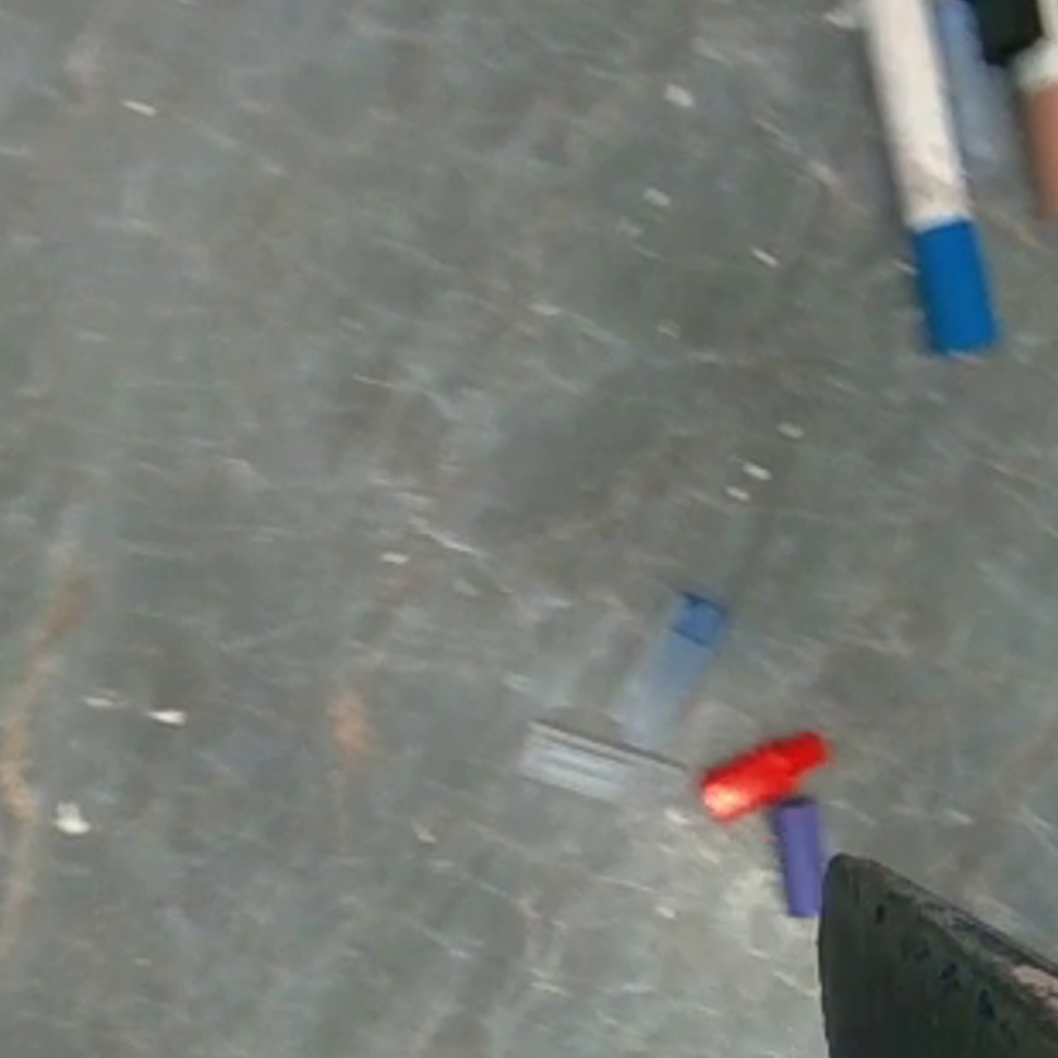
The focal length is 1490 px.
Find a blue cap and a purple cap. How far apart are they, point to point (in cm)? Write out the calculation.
Blue cap: at (946, 251), depth ≈ 36.0 cm
Purple cap: at (796, 820), depth ≈ 39.0 cm
Offset in the image plane ≈ 14.4 cm
Depth offset = 39.0 − 36.0 = 3.0 cm
Straight-line distance = √(offset in the image plane² + depth offset²) = √(14.4² + 3.0²) = 14.7 cm
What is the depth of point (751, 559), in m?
0.393
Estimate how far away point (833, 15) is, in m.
0.374
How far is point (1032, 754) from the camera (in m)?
0.378
